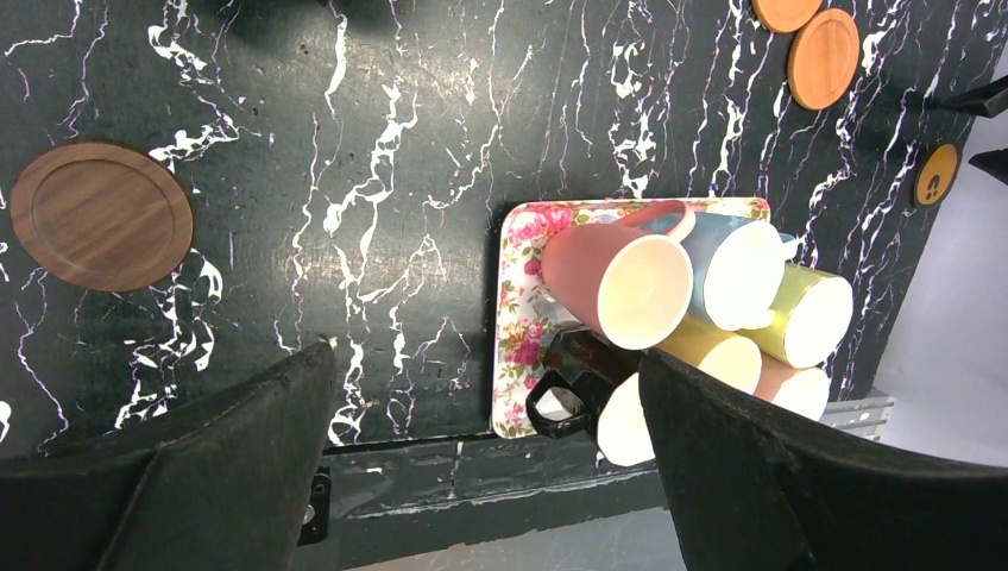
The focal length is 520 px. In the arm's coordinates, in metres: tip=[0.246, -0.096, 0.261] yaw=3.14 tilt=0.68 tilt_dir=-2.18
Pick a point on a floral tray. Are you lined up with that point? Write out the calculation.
Floral tray: pixel (534, 315)
Spot straight below the gripper: (343, 212)
Error right in the image ≈ 0.152 m
Error up in the image ≈ -0.102 m
Image right, in the arm's axes = (cos(yaw), sin(yaw)) = (cos(3.14), sin(3.14)) = (-1.000, 0.002)
Image up, in the arm's axes = (-sin(yaw), cos(yaw)) = (-0.002, -1.000)
Move = error right × image right + error up × image up = 0.152 × (-1.000, 0.002) + (-0.102) × (-0.002, -1.000) = (-0.152, 0.102) m
Goal = tip + move = (0.246, -0.096) + (-0.152, 0.102) = (0.094, 0.006) m
Length of the move = √((-0.152)² + 0.102²) = 0.183 m
Lined up (within 0.02 m)? 0.183 ≥ 0.02, so no
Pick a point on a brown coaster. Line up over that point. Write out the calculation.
Brown coaster: pixel (99, 202)
Spot straight below the gripper: (343, 212)
Error right in the image ≈ -0.140 m
Error up in the image ≈ 0.017 m
Image right, in the arm's axes = (cos(yaw), sin(yaw)) = (cos(3.14), sin(3.14)) = (-1.000, 0.002)
Image up, in the arm's axes = (-sin(yaw), cos(yaw)) = (-0.002, -1.000)
Move = error right × image right + error up × image up = -0.140 × (-1.000, 0.002) + 0.017 × (-0.002, -1.000) = (0.140, -0.017) m
Goal = tip + move = (0.246, -0.096) + (0.140, -0.017) = (0.386, -0.113) m
Length of the move = √(0.140² + (-0.017)²) = 0.141 m
Lined up to begin with (within 0.02 m)? 0.141 ≥ 0.02, so no
